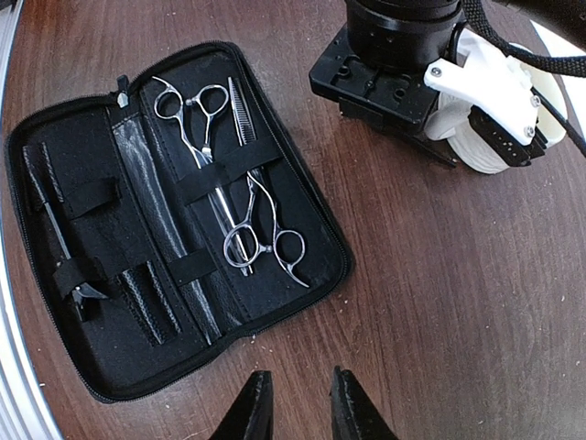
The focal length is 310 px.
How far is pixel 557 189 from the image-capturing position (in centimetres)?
28.0

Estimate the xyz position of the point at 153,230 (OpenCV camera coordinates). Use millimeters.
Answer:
(-100, 9, 201)

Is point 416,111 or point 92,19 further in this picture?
point 92,19

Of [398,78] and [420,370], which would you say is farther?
[420,370]

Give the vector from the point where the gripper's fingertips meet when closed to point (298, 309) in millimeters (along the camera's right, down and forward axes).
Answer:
(-1, 8, 116)

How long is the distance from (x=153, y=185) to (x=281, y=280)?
113 mm

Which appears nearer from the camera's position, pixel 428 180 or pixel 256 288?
pixel 256 288

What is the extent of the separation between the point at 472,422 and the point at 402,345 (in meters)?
0.14

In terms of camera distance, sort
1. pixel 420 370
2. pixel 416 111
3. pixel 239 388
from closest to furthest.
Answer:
1. pixel 416 111
2. pixel 239 388
3. pixel 420 370

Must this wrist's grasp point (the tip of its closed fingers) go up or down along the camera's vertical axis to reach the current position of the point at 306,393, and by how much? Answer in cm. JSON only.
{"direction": "down", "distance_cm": 8.0}

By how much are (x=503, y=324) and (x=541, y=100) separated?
0.21m

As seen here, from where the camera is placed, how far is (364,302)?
228mm

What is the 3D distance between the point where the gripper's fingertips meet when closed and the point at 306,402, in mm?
148

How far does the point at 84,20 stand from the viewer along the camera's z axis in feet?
0.72

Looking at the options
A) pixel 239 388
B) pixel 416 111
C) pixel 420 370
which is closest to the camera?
pixel 416 111

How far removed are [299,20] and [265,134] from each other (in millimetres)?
130

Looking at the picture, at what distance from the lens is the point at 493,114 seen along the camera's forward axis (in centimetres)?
13.6

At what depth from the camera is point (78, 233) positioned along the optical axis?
177 mm

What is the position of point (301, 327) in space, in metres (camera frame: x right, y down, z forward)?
(0.003, 0.080, 0.218)

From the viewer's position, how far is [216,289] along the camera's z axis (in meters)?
0.21

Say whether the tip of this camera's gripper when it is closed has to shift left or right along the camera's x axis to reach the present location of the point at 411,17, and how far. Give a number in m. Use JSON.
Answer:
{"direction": "right", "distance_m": 0.047}

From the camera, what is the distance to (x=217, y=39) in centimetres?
23.7

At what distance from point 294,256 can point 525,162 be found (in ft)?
0.54

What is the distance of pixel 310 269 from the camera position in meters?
0.22

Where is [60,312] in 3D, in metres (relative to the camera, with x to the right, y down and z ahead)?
(-0.154, 0.061, 0.155)

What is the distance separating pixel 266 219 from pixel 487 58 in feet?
0.57

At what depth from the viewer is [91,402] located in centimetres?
18.3
